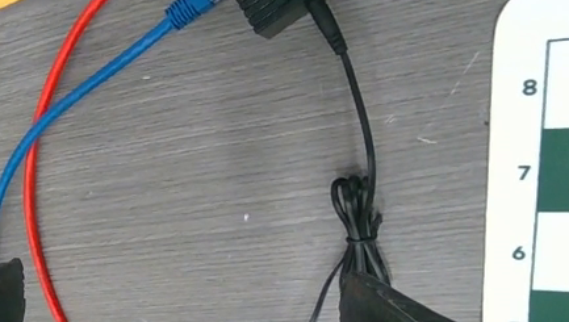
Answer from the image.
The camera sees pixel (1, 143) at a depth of 32.4 centimeters.
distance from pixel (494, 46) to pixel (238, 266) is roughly 16.0 centimeters
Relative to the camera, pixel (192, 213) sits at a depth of 30.8 centimeters.
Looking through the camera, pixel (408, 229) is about 28.8 centimeters away.
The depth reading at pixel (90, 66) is 30.6 centimeters.
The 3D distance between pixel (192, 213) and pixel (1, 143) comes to 12.8 centimeters.
